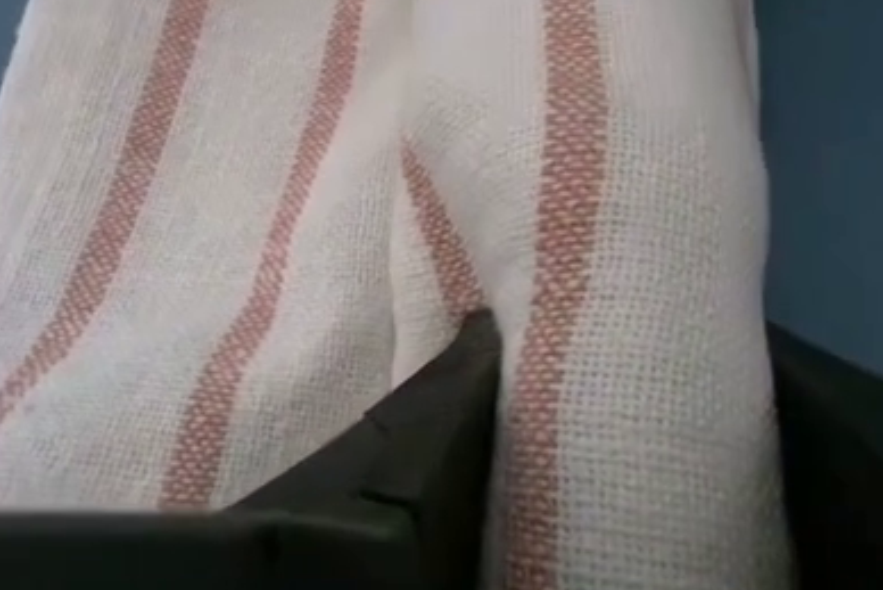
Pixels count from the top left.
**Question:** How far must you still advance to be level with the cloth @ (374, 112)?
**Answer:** Around 0.051m forward.

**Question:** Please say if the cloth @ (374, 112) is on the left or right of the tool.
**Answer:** Left for the cloth @ (374, 112).

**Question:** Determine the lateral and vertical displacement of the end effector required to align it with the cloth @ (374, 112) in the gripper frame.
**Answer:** It's 0.045m left and 0.027m up in the gripper's frame.

